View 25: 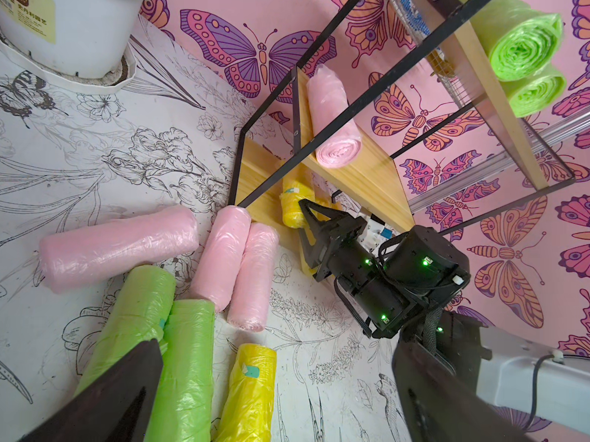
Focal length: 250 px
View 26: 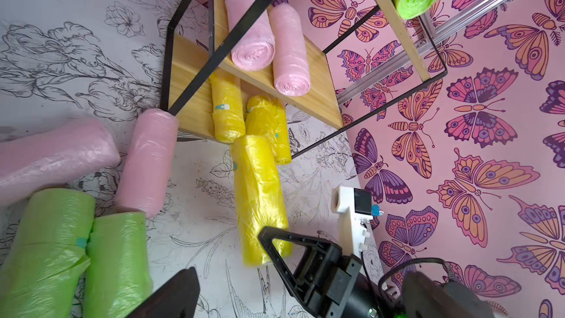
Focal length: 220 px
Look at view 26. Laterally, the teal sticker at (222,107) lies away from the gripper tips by 147 millimeters to the left.
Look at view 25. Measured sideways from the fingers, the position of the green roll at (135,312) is 130 millimeters to the left.
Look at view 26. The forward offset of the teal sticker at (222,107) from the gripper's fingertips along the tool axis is 338 millimeters.
